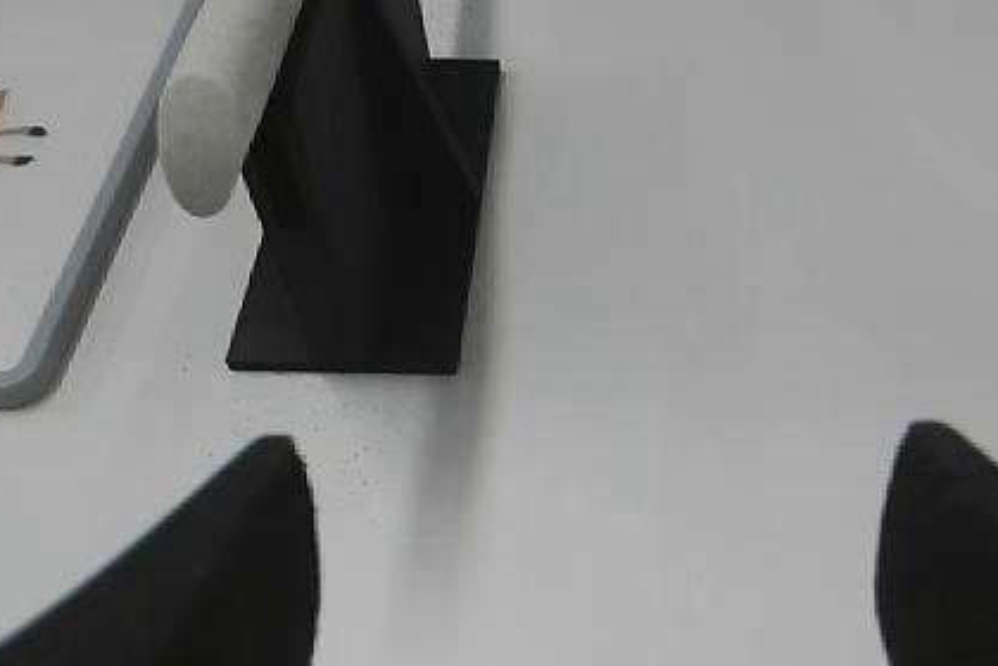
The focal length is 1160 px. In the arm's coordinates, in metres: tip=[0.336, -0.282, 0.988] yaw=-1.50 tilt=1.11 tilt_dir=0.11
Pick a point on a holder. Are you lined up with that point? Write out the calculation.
Holder: pixel (364, 170)
Spot straight below the gripper: below the image
Offset right in the image ≈ -0.087 m
Offset up in the image ≈ 0.218 m
Image right, in the arm's axes = (cos(yaw), sin(yaw)) = (cos(-1.50), sin(-1.50)) = (0.071, -0.997)
Image up, in the arm's axes = (-sin(yaw), cos(yaw)) = (0.997, 0.071)
Move = offset right * image right + offset up * image up = -0.087 * (0.071, -0.997) + 0.218 * (0.997, 0.071) = (0.211, 0.102) m
Target = tip + move = (0.336, -0.282) + (0.211, 0.102) = (0.547, -0.180) m
Length of the move = sqrt(0.211^2 + 0.102^2) = 0.234 m
Lined up (within 0.02 m)? 0.234 >= 0.02, so no
